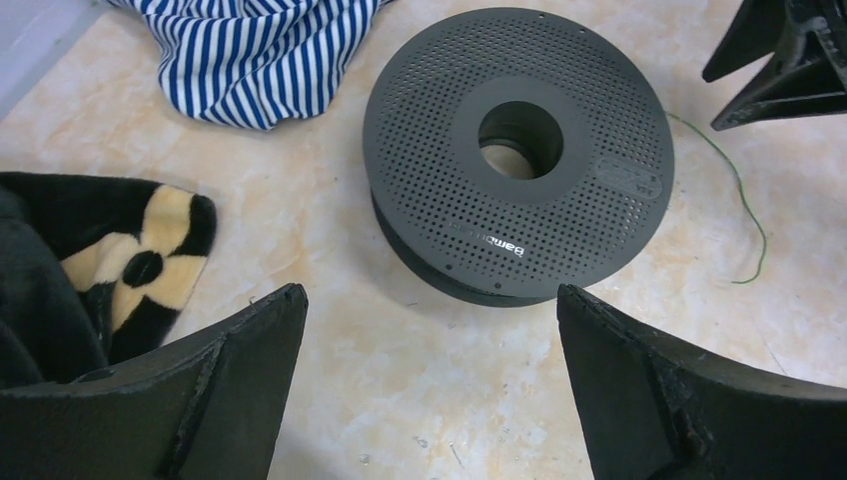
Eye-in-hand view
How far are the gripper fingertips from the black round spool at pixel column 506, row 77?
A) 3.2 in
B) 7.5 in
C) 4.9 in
B
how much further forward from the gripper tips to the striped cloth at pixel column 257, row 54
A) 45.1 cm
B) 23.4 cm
B
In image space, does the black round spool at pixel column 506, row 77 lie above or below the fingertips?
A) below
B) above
B
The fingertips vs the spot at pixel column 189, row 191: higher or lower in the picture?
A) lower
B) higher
A
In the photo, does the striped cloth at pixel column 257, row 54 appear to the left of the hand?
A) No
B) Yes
B
